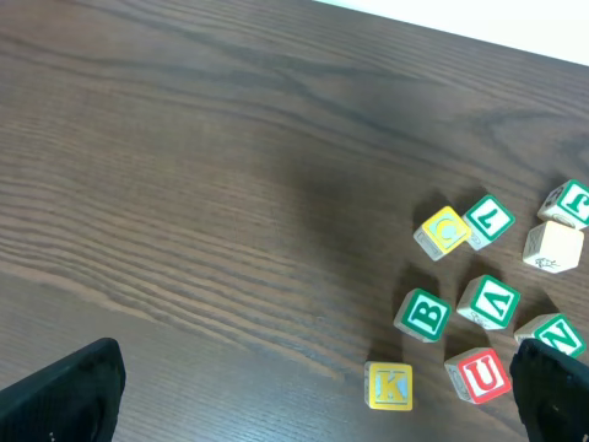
Would a gripper starting at the left edge of the image have more or less risk of hitting the cube at column 481, row 382 than one at the right edge? Answer: Less.
Which direction, right or left, do you sweep the block at column 555, row 241 to get it farther from the gripper, as the camera sees it? Answer: Right.
